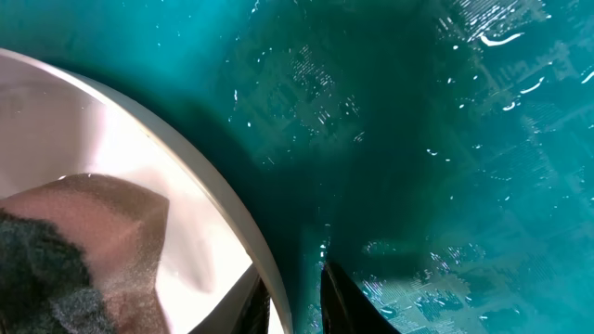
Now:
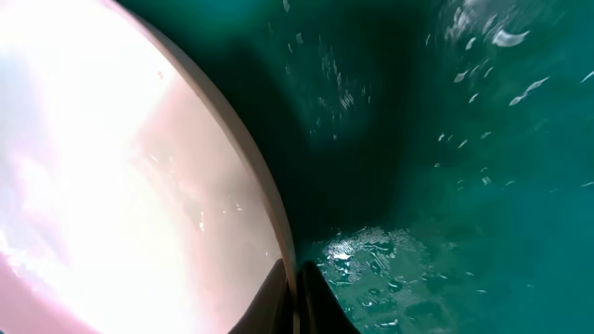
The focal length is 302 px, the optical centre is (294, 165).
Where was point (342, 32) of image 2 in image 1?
[312, 46]
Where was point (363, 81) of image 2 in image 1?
[338, 96]
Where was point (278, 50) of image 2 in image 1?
[248, 67]
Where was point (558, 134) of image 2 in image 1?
[553, 147]
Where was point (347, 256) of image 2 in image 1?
hidden
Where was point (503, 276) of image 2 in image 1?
[504, 302]
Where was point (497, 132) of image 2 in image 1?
[487, 146]
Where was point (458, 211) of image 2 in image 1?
[450, 232]
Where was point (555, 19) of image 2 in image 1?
[540, 22]
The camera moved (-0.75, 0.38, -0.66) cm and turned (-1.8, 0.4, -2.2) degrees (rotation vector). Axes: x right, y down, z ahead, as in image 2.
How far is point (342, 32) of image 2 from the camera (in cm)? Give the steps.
In image 1: (312, 46)
Lens distortion: small
With the camera's turn undone = (312, 46) rotated by (1.8, -0.4, 2.2) degrees = (315, 36)
Disparity in x = 315 - 342 = -27 px
Pixels from centre = 315 - 294 = 21 px
Depth = (focal length * move right - pixels from centre * move ahead) / disparity = (302 * (-0.75) - 21 * (-0.66)) / (-27) = (-226.5 - (-13.86)) / (-27) = -212.64 / (-27) = 7.9 cm
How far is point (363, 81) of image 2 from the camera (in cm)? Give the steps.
In image 1: (338, 96)
Lens distortion: small
With the camera's turn undone = (338, 96) rotated by (1.8, -0.4, 2.2) degrees = (339, 88)
Disparity in x = 339 - 363 = -24 px
Pixels from centre = 339 - 294 = 45 px
Depth = (focal length * move right - pixels from centre * move ahead) / disparity = (302 * (-0.75) - 45 * (-0.66)) / (-24) = (-226.5 - (-29.7)) / (-24) = -196.8 / (-24) = 8.2 cm
